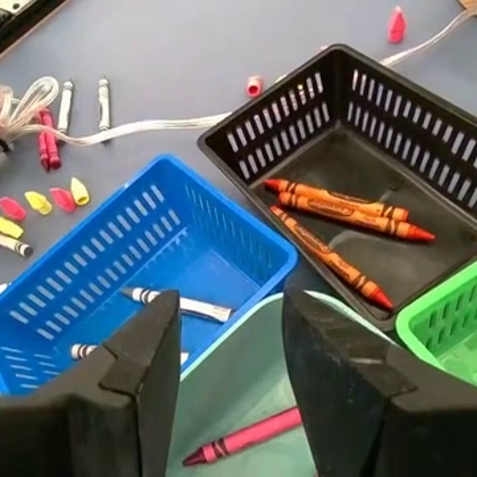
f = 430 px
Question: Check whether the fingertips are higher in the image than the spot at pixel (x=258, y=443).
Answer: Yes.

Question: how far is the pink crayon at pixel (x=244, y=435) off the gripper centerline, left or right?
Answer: Maybe 14 mm to the right.

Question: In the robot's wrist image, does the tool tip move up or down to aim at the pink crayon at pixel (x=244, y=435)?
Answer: Direction: down.

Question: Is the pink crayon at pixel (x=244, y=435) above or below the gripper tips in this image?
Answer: In the image, the pink crayon at pixel (x=244, y=435) is below the gripper tips.

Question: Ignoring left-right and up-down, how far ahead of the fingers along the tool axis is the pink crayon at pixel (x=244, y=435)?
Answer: Close to 69 mm.

